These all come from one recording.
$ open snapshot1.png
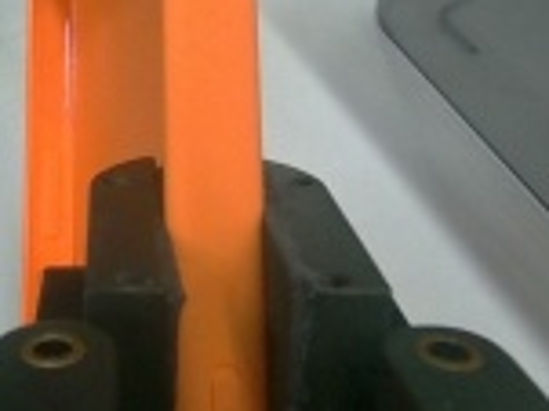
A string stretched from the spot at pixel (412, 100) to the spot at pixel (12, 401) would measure 222 millimetres.
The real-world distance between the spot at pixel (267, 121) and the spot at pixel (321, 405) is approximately 193 millimetres.
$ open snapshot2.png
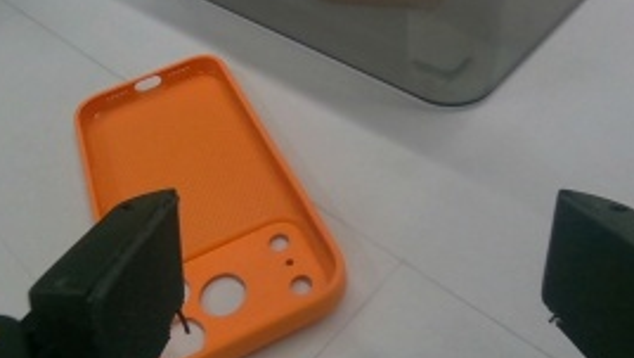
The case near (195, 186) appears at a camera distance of 211 millimetres.
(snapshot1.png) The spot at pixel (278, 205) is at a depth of 95 millimetres.
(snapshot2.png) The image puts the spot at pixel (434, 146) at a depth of 211 millimetres.
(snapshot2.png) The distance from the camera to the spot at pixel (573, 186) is 190 millimetres.
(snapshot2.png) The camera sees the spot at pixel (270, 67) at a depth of 259 millimetres.
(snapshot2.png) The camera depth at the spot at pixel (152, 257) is 85 millimetres.
